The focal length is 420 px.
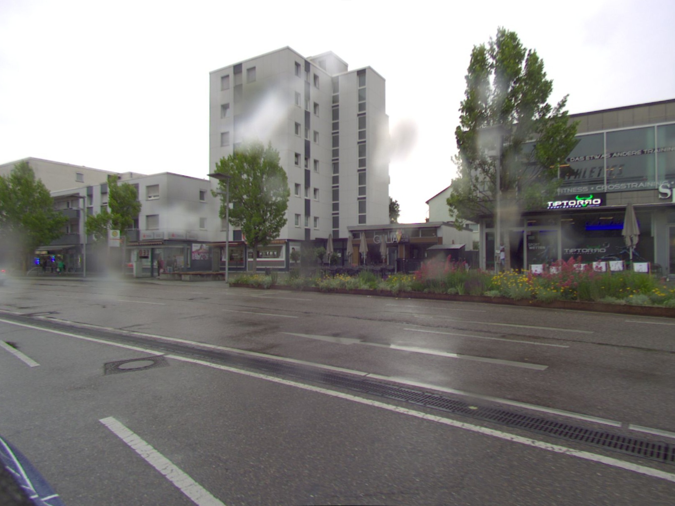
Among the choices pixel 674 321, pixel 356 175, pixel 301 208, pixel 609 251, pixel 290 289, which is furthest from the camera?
pixel 356 175

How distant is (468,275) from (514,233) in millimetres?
9707

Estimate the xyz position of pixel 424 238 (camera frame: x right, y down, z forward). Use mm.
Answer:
(7037, -1175, 33789)

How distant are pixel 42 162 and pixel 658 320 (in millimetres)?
68712

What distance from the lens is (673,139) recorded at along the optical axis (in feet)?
59.8

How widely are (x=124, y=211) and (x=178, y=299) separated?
22.6m

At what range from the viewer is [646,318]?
862cm

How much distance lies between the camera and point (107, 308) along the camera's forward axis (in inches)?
509

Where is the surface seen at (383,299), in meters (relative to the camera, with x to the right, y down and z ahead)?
(1.52, 1.48, 13.82)

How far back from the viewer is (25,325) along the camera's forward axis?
392 inches

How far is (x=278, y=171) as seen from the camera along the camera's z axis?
84.8 feet

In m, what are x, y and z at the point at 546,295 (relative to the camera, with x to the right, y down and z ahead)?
(5.41, 1.07, 10.76)

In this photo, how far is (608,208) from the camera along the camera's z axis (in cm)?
1932

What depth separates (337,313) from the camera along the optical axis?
10.6m

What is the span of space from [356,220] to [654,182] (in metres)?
26.7

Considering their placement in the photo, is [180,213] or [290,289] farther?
[180,213]

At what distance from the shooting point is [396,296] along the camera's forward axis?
14.3 metres

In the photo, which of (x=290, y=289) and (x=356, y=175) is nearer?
(x=290, y=289)

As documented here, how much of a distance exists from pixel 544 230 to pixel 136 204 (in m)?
31.2

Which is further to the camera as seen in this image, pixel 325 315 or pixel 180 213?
pixel 180 213

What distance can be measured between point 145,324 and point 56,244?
47.1 m

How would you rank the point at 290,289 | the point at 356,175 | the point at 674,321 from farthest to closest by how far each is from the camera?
1. the point at 356,175
2. the point at 290,289
3. the point at 674,321

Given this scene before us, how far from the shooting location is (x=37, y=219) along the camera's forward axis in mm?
41380
